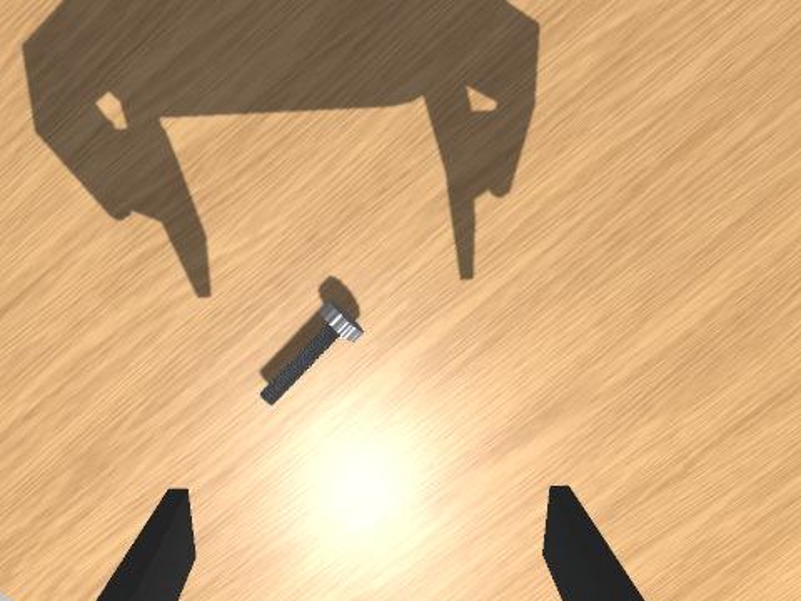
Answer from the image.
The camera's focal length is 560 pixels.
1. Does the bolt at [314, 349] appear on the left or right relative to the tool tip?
left
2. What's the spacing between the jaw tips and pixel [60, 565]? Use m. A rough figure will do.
0.18 m
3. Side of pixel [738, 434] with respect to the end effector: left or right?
right
